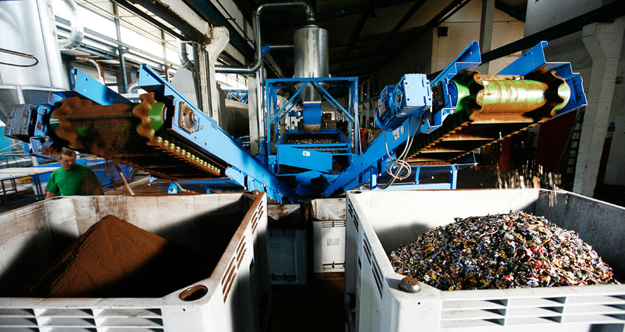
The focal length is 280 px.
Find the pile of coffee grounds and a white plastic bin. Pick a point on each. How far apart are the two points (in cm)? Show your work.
Pile of coffee grounds: at (121, 265), depth ≈ 137.2 cm
White plastic bin: at (328, 235), depth ≈ 256.6 cm
Gap across the image ≈ 108.3 cm
Depth gap = 256.6 - 137.2 = 119.4 cm
Straight-line distance = √(gap across the image² + depth gap²) = √(108.3² + 119.4²) = 161.2 cm
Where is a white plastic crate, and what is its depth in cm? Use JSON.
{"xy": [287, 244], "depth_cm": 247.5}
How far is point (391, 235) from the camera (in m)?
1.918
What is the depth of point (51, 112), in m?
1.729
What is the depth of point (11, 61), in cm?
320.8
